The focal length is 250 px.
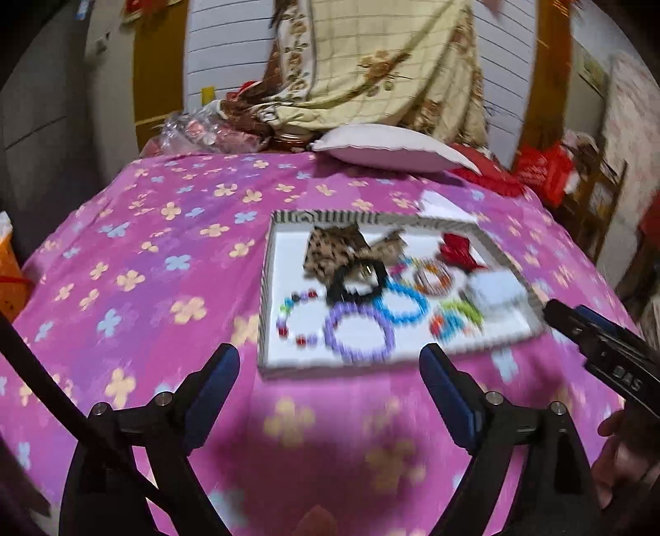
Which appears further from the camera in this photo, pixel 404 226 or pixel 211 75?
pixel 211 75

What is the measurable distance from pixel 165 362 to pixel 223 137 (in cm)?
81.4

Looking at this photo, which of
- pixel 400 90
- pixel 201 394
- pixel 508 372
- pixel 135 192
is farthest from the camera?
pixel 400 90

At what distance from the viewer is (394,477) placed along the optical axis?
13.6 cm

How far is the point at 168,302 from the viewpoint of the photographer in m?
0.238

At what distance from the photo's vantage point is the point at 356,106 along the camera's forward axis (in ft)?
2.617

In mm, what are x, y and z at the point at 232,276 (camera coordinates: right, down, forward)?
(-113, 0, 278)

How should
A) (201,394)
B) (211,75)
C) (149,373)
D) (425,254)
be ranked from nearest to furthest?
(201,394) < (149,373) < (425,254) < (211,75)

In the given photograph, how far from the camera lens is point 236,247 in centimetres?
31.9

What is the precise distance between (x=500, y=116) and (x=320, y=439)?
1.486 meters

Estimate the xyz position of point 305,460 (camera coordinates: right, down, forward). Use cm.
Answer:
(-1.8, 13.0, 14.5)

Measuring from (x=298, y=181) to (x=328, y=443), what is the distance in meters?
0.480

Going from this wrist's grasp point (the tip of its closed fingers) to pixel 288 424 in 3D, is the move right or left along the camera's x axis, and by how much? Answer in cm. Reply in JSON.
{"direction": "left", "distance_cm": 3.1}

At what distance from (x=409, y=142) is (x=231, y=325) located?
0.531 metres

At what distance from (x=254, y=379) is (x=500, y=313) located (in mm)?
275

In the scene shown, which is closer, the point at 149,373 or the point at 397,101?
the point at 149,373

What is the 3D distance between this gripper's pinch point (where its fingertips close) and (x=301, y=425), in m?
0.087

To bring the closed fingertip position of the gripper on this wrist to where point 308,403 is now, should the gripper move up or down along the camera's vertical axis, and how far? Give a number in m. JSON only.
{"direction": "down", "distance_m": 0.064}

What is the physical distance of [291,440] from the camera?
15.6cm

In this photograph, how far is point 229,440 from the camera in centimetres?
14.8

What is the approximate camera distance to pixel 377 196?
0.485m

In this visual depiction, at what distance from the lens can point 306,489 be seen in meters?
0.127

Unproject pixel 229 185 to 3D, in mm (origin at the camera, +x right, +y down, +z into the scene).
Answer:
(-202, -183, 457)

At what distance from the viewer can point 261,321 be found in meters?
0.192

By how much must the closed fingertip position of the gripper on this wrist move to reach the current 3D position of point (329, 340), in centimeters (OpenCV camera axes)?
(0.0, 2.2, 9.1)

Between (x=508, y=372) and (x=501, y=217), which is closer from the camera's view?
(x=508, y=372)

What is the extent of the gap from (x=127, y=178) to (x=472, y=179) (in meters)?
1.000
